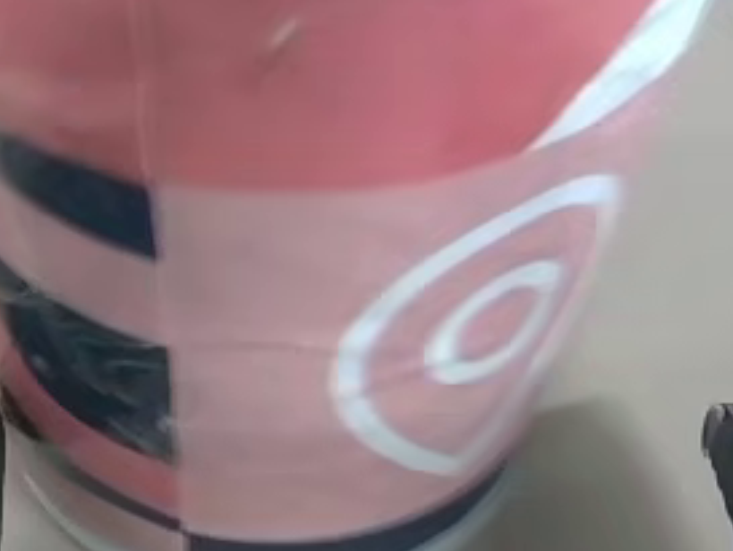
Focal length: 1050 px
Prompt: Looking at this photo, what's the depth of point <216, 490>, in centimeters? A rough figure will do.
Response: 8

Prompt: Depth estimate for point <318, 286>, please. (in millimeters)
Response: 67

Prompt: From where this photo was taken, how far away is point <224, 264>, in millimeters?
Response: 65

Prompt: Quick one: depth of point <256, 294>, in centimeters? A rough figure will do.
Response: 7

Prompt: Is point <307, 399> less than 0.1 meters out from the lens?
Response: Yes

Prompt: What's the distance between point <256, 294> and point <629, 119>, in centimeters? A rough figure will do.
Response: 3

